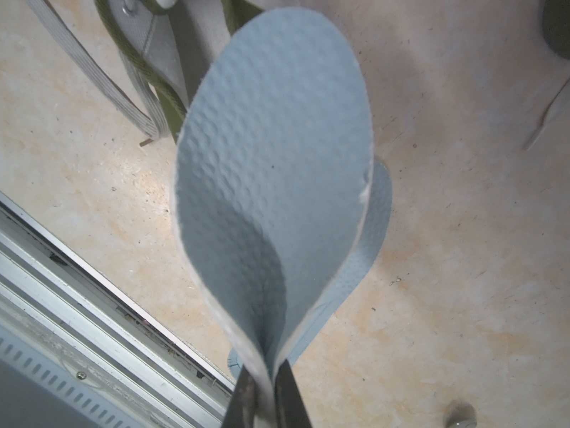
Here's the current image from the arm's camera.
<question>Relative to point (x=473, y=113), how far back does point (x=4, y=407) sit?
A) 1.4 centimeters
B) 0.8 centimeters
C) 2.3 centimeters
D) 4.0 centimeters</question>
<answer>D)</answer>
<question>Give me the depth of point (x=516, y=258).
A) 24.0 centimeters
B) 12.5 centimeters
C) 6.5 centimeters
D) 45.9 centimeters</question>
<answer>A)</answer>
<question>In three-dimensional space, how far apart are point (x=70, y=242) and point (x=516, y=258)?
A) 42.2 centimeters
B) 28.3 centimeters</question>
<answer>A)</answer>
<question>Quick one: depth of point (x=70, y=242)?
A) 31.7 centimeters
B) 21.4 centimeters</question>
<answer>B)</answer>
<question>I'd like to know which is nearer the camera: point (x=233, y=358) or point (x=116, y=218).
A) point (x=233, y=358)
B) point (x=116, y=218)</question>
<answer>B)</answer>
